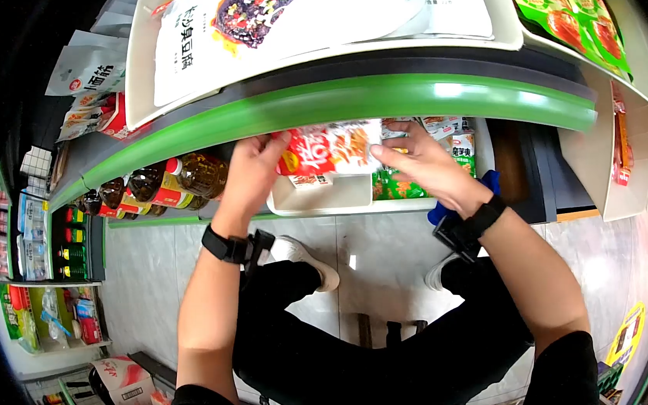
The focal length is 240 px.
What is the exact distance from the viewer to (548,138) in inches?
11.38

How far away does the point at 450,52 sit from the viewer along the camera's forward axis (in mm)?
145

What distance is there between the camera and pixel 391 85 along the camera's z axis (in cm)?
17.8

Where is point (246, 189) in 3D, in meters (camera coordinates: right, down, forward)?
(-0.092, -0.016, 0.272)

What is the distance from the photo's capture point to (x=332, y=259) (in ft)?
2.515

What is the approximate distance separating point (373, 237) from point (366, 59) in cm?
63.4

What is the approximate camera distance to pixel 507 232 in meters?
0.205

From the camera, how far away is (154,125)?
22.9 cm

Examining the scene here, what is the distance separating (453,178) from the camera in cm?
23.6

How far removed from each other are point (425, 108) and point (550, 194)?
32.3 cm

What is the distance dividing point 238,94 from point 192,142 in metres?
0.086

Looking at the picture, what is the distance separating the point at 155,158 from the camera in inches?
10.04

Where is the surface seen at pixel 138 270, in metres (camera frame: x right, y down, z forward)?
(-1.043, 0.361, 0.988)

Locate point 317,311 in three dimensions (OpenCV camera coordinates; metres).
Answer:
(-0.027, 0.369, 0.754)

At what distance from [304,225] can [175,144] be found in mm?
594

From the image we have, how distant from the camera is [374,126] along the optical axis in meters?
0.305
